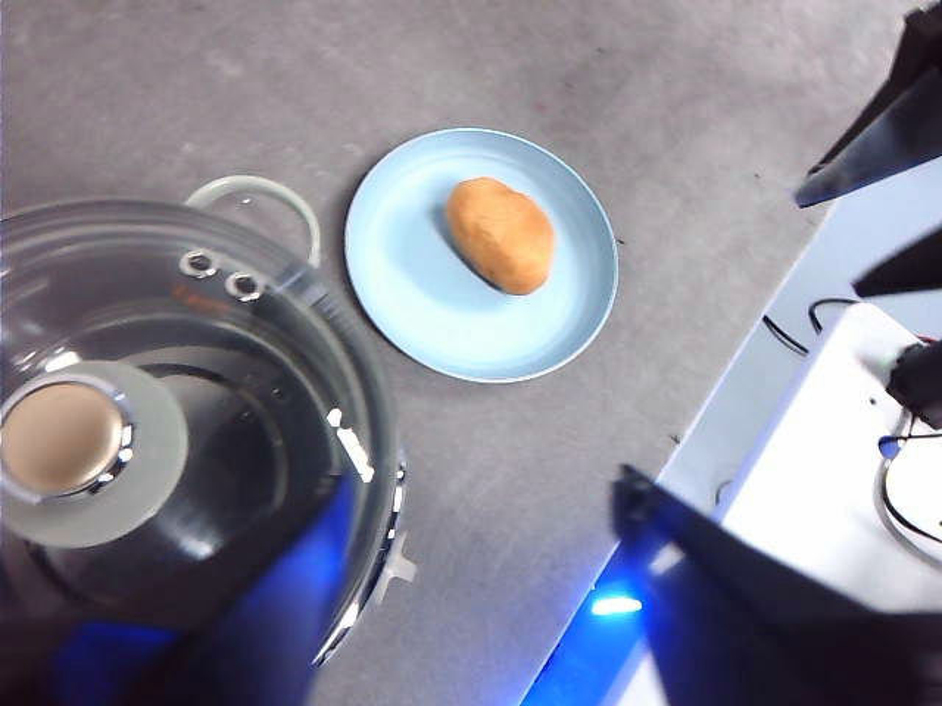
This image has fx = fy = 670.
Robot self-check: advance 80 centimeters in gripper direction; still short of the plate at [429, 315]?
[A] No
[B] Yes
[A]
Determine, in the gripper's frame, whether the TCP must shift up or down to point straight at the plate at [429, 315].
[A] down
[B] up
[A]
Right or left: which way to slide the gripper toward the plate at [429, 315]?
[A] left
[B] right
[A]
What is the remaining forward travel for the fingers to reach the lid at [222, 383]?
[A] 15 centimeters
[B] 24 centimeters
[B]
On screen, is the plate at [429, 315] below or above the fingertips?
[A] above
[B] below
[A]
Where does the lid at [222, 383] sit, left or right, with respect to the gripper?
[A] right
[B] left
[B]
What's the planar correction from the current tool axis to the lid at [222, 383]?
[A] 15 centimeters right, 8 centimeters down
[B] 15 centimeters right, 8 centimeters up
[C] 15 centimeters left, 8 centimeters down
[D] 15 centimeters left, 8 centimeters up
[C]
